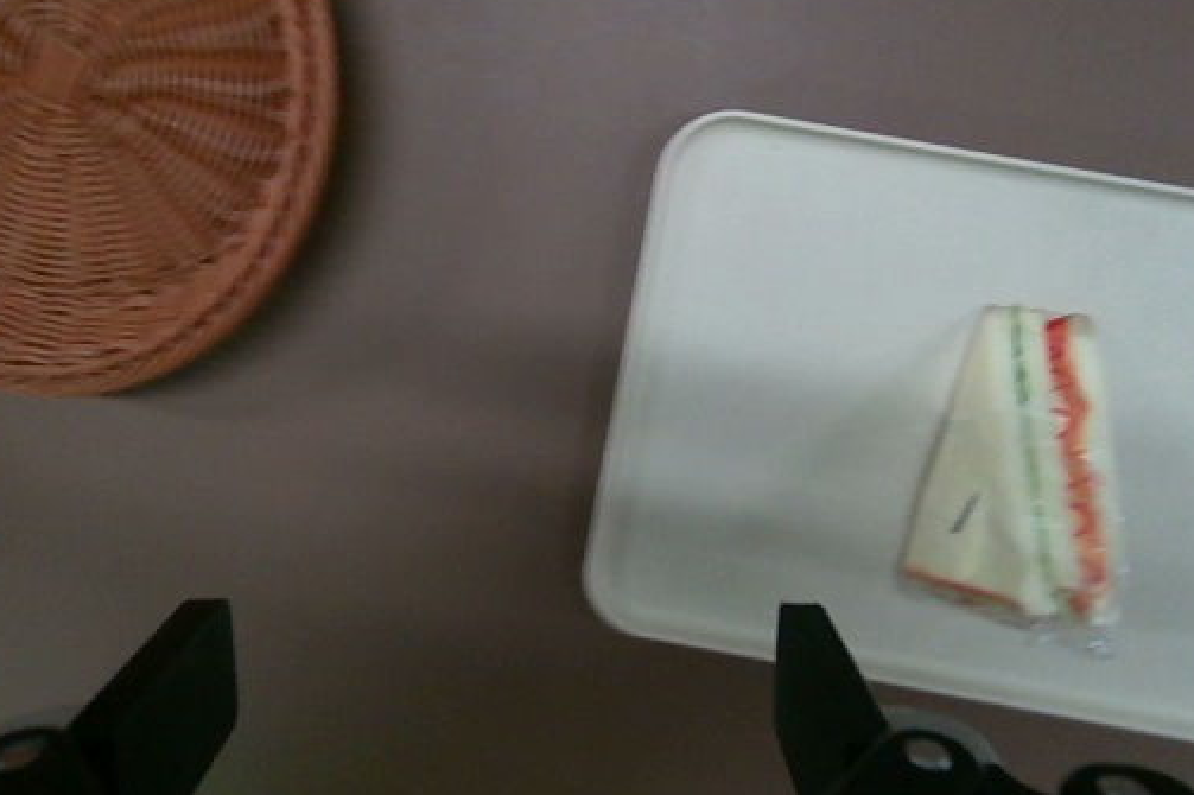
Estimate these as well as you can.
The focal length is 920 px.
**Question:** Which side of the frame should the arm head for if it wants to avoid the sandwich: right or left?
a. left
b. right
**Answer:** a

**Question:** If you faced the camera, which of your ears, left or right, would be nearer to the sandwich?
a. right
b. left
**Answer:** b

